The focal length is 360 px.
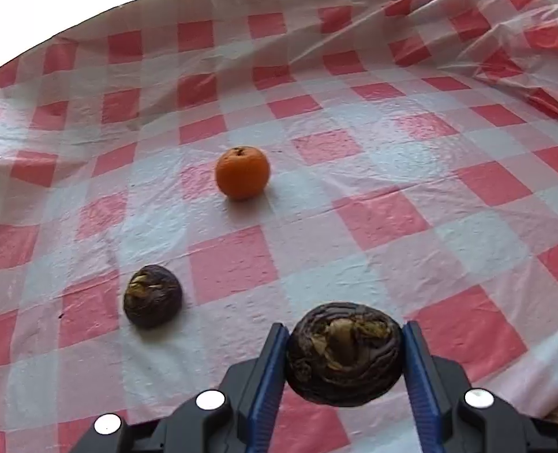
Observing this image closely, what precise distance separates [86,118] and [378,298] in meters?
0.451

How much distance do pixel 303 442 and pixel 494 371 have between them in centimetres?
10.8

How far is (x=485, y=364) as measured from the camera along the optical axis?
0.514ft

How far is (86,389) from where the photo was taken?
0.600 ft

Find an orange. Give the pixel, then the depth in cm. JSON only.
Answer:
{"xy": [243, 172], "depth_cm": 27.0}

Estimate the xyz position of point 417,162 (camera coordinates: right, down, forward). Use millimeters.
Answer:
(123, -59, 299)

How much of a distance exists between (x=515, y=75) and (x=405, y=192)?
12.95 inches

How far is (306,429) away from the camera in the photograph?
153 mm

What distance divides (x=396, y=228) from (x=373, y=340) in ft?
0.503

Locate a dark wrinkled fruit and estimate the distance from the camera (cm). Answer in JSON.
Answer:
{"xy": [345, 354], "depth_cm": 10.0}

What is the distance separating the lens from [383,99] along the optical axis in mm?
406

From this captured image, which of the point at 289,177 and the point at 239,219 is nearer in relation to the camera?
the point at 239,219

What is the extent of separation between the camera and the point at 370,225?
0.811 ft

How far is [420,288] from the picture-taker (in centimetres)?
20.2

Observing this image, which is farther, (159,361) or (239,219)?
(239,219)

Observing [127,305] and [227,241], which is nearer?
[127,305]

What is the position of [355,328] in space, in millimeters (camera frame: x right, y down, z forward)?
(23, 31, 103)

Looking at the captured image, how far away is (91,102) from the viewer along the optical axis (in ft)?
1.448

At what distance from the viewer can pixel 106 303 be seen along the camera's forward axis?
23.1cm
